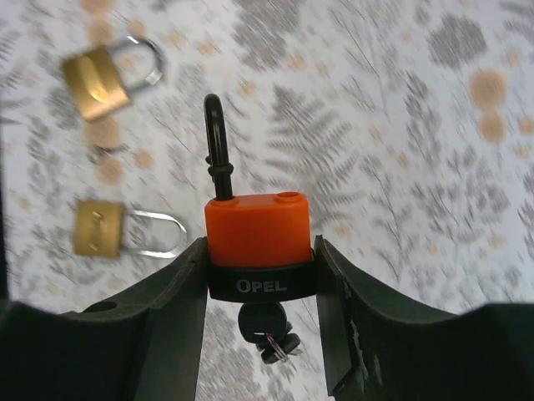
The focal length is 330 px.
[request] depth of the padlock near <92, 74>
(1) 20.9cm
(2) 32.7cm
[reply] 2
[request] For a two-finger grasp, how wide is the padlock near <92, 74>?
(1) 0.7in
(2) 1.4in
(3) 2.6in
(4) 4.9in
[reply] 3
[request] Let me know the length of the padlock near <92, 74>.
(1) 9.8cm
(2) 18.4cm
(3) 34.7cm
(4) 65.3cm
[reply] 1
